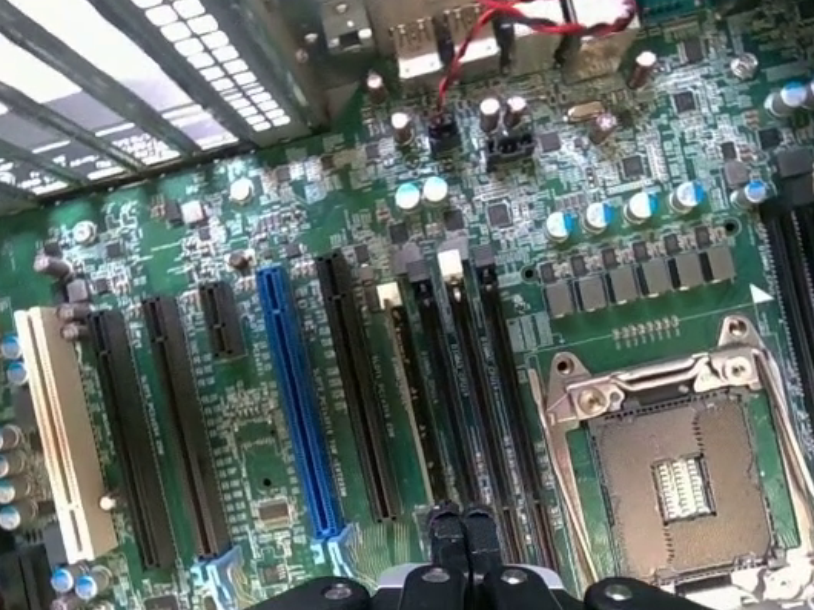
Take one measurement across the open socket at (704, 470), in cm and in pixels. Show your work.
Physical size ≈ 7.5 cm
Edges: (565, 505), (801, 446)
Size in the image = √((801 - 565)² + (505 - 446)²) = 243 px
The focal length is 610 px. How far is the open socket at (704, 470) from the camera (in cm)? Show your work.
Distance = focal length × physical size / size in the image = 610 × 7.5 / 243 = 18.8 cm
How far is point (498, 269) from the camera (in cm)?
20.0
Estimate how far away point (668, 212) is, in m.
0.196
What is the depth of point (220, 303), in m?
0.198
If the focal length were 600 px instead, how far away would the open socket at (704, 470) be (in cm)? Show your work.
Distance = focal length × physical size / size in the image = 600 × 7.5 / 243 = 18.5 cm
